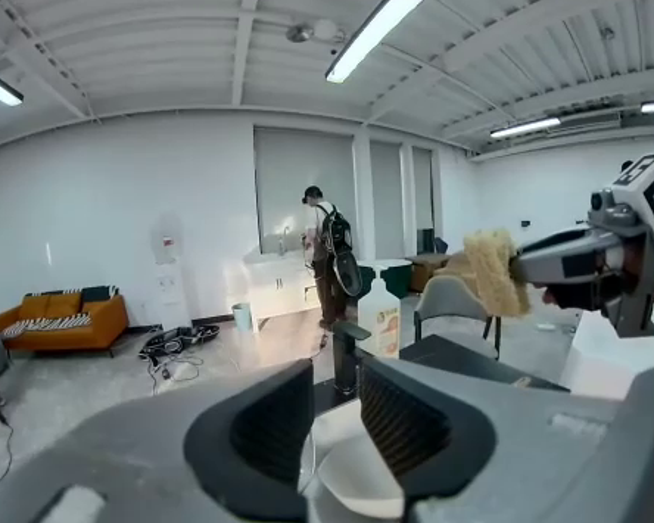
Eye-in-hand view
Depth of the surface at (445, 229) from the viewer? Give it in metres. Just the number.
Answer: 3.70
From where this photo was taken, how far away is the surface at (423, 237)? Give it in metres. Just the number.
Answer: 3.77
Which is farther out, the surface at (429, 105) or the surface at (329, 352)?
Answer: surface at (429, 105)
